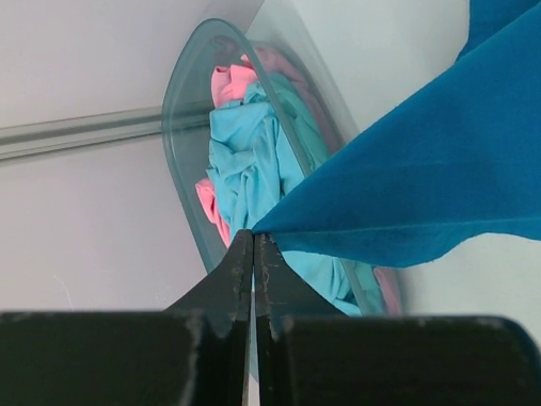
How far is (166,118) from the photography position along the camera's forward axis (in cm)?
50.3

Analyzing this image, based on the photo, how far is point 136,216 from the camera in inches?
19.39

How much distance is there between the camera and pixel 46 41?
339 mm

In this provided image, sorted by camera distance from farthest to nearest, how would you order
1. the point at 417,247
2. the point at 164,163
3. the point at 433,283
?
1. the point at 164,163
2. the point at 433,283
3. the point at 417,247

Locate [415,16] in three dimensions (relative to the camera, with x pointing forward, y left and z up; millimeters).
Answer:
(285, -100, 129)

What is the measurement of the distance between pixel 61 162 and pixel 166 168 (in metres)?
0.124

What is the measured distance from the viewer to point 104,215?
1.560ft

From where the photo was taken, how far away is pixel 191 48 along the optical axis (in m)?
0.400

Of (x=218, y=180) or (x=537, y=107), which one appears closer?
(x=537, y=107)

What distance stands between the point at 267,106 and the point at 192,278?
0.229 meters

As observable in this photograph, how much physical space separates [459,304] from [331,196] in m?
0.220

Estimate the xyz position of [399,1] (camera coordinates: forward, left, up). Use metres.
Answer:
(0.292, -0.092, 0.143)

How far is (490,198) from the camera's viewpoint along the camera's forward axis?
163mm

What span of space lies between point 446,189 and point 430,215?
13mm

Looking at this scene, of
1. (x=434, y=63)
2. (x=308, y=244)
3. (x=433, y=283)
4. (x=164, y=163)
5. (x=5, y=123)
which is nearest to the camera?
(x=308, y=244)

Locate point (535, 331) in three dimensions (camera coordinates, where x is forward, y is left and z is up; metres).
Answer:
(0.275, -0.171, -0.083)

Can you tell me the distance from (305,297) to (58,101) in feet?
1.408

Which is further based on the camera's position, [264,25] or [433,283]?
[264,25]

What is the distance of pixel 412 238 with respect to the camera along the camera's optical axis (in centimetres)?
16.2

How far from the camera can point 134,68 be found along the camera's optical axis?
1.414ft

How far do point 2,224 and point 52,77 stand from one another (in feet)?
0.535

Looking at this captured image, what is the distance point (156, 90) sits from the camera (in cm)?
48.9

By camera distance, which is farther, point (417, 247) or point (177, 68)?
point (177, 68)
